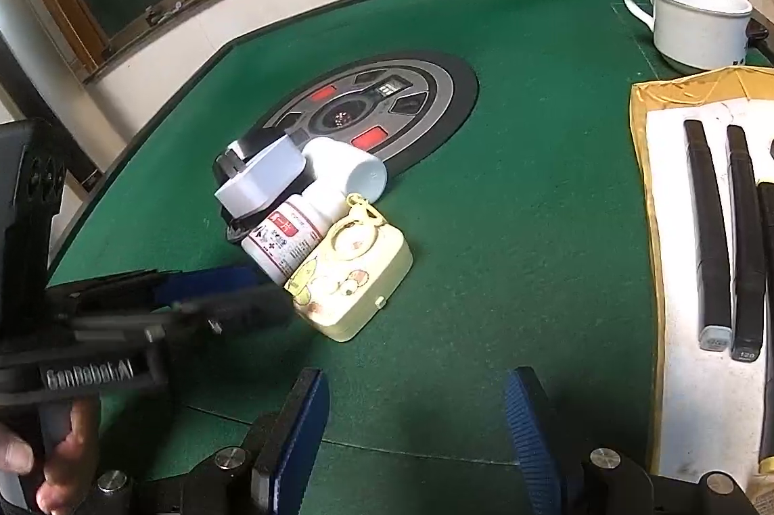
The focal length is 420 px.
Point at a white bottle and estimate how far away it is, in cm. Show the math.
Pixel: (279, 244)
Edges: (259, 266), (332, 187)
Span in pixels = sqrt((332 - 259)**2 + (266 - 187)**2) = 108 px
Real span ~ 5.9 cm
Depth = focal length * real span / span in pixels = 420 * 5.9 / 108 = 22.9 cm
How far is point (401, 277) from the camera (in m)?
0.206
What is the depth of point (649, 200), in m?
0.179
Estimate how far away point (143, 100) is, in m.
1.454
